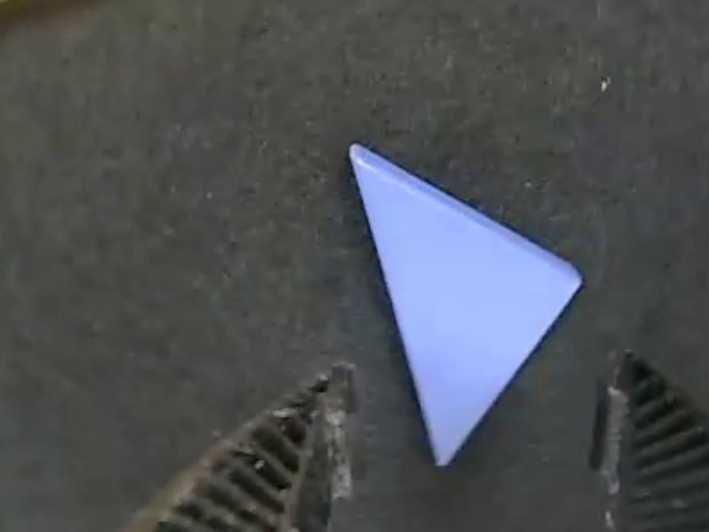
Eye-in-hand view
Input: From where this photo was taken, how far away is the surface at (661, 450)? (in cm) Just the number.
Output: 10.3
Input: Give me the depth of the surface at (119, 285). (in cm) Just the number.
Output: 15.6
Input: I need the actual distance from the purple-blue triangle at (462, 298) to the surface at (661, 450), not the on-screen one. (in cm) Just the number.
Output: 5.8
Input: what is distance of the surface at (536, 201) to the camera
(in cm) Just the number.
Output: 15.2
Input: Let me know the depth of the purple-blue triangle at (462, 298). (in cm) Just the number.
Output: 15.5
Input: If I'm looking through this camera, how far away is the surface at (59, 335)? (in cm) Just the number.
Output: 16.0
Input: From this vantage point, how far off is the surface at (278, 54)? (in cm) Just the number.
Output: 13.9
